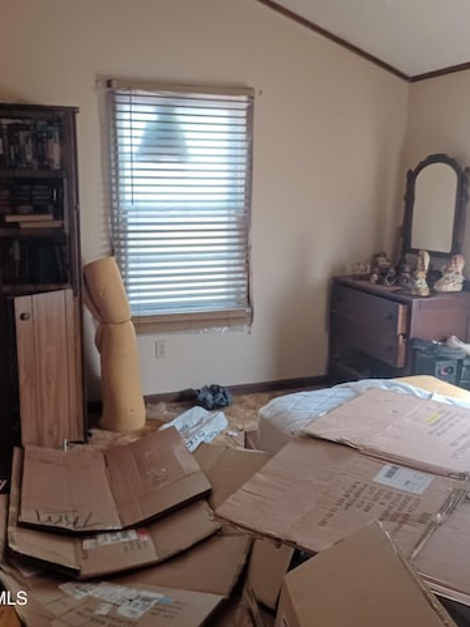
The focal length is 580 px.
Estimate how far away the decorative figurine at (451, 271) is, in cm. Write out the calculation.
Opposite edges: (462, 254), (438, 292)
Real size ≈ 26.6 cm
Size in the image = √((462 − 438)² + (292 − 254)²) = 45 px
Depth = focal length × real size / size in the image = 580 × 26.6 / 45 = 342.8 cm
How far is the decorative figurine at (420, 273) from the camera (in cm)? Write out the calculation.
Opposite edges: (421, 250), (420, 296)
Real size ≈ 26.7 cm
Size in the image = √((421 − 420)² + (296 − 250)²) = 46 px
Depth = focal length × real size / size in the image = 580 × 26.7 / 46 = 336.7 cm
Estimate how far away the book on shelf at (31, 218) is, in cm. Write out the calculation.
Opposite edges: (3, 218), (53, 218)
Real size ≈ 25.6 cm
Size in the image = 53 − 3 = 50 px
Depth = focal length × real size / size in the image = 580 × 25.6 / 50 = 297.0 cm
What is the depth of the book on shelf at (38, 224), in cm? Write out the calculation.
Opposite edges: (19, 224), (62, 223)
Real size ≈ 22.6 cm
Size in the image = √((62 − 19)² + (224 − 223)²) = 43 px
Depth = focal length × real size / size in the image = 580 × 22.6 / 43 = 304.8 cm
